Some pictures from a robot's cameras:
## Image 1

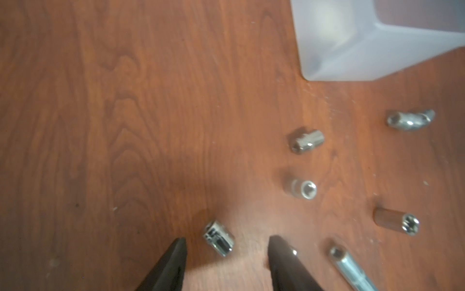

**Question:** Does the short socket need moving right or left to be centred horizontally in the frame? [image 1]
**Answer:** left

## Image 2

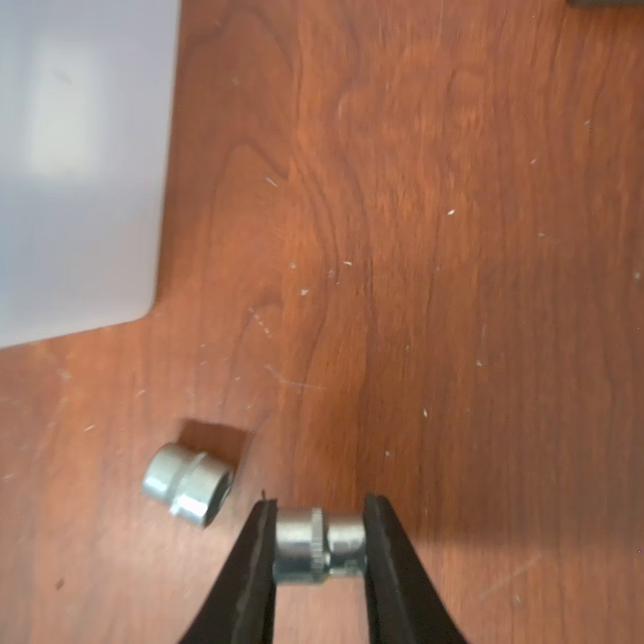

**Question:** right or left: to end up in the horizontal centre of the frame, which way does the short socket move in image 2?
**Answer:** right

